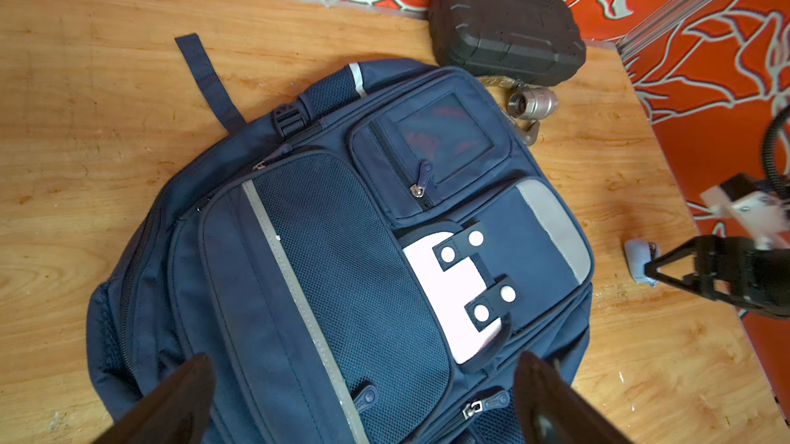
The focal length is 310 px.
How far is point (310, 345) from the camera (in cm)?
23.4
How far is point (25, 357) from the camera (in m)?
0.242
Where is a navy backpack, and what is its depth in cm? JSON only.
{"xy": [362, 252], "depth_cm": 28.1}
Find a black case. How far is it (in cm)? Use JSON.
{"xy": [505, 29], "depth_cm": 44.8}
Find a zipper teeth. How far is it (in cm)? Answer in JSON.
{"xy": [426, 204], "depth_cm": 32.6}
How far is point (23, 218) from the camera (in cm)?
27.0
